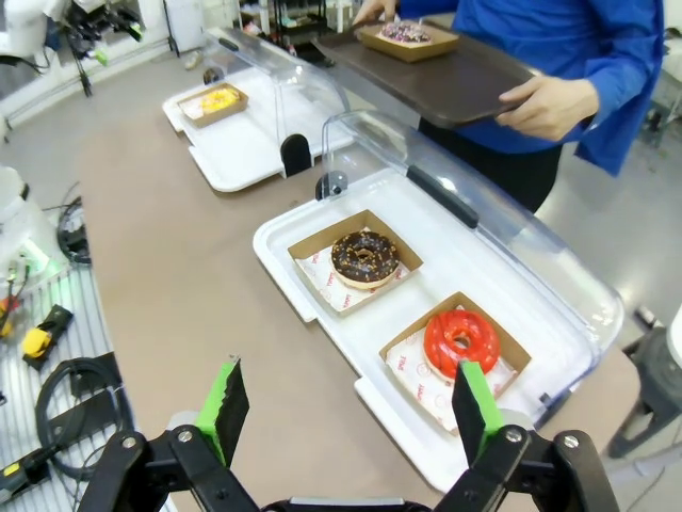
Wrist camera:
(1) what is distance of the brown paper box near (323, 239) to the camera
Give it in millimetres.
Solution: approx. 555 mm
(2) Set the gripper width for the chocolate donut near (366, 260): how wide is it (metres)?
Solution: approx. 0.090 m
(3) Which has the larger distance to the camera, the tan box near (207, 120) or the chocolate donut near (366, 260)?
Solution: the tan box
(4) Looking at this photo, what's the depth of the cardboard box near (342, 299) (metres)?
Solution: approx. 0.509 m
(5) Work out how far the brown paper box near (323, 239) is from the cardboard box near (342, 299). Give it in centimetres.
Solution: approx. 9.8 cm
